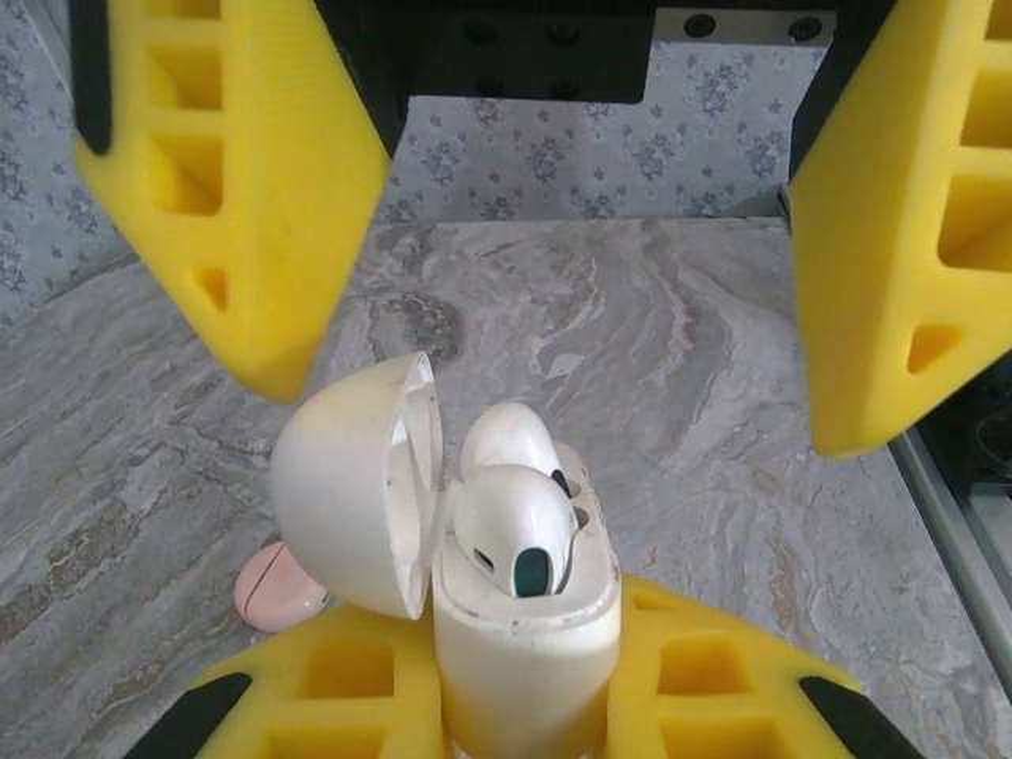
<question>depth from camera for the small round pink disc at <279, 596>
Measure in centimeters.</question>
<answer>Estimated at 31.0cm.</answer>
<question>Find the distance between the lid at <356, 462> and the camera. Measure in centimeters.</question>
<answer>6.0cm or so.</answer>
<question>Width of the lid at <356, 462> please. Measure in centimeters.</question>
<answer>Just about 1.8cm.</answer>
<question>What is the longest measurement of the lid at <356, 462>, in centimeters?</question>
<answer>About 2.5cm.</answer>
